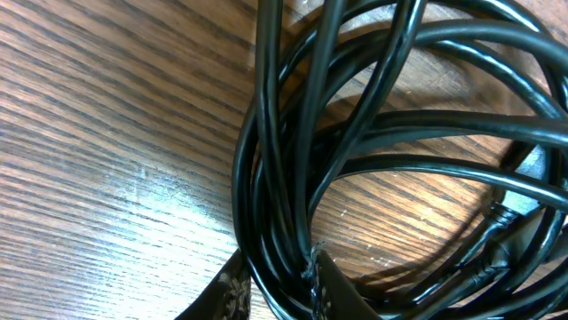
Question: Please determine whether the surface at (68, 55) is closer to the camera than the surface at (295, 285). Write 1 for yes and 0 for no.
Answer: 1

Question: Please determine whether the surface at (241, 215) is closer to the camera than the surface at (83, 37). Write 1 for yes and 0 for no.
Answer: 0

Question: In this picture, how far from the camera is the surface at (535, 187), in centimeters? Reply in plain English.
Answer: It's roughly 8.5 cm from the lens.

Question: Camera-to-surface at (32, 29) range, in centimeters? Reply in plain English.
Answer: I'd say 6.4 cm.

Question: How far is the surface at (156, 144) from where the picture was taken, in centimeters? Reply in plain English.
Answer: That's 7.9 cm.

